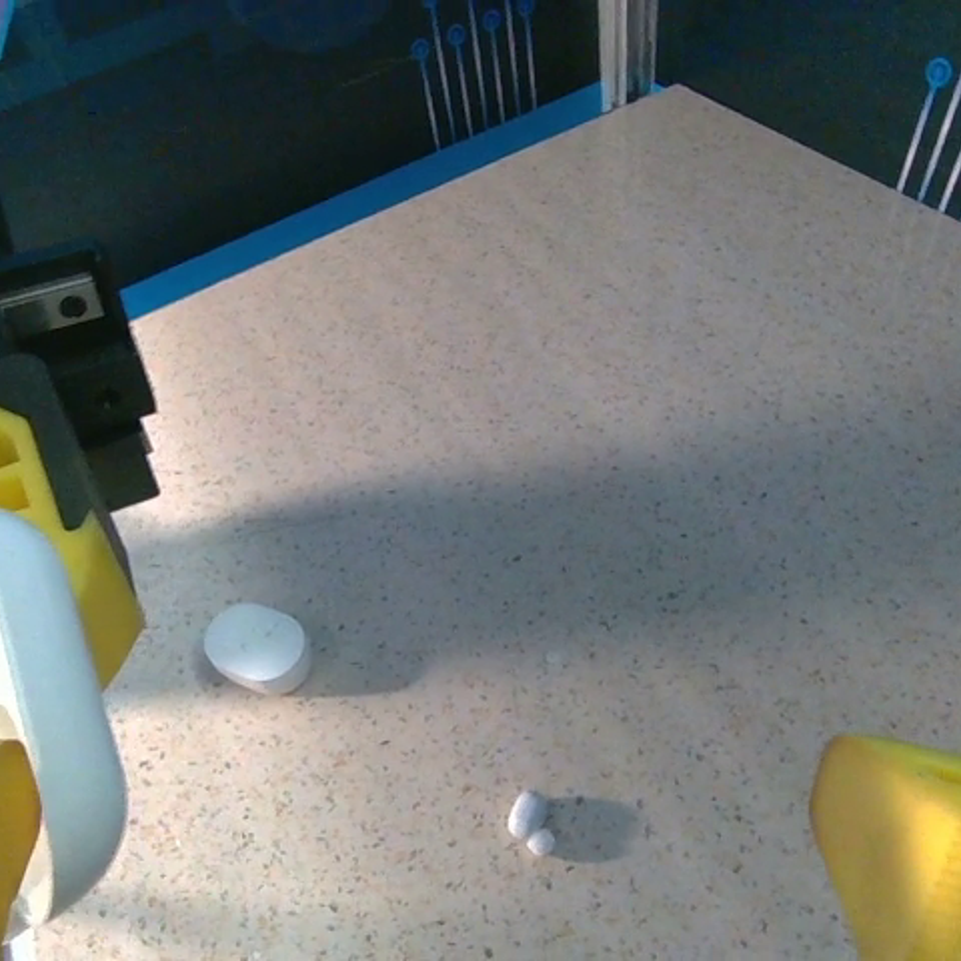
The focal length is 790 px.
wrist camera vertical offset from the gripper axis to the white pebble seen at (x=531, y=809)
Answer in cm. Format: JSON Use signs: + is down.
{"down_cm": 20.6}
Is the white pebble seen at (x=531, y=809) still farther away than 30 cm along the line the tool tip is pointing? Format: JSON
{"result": false}
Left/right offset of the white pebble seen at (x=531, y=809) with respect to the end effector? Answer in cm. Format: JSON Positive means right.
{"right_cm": 5.1}
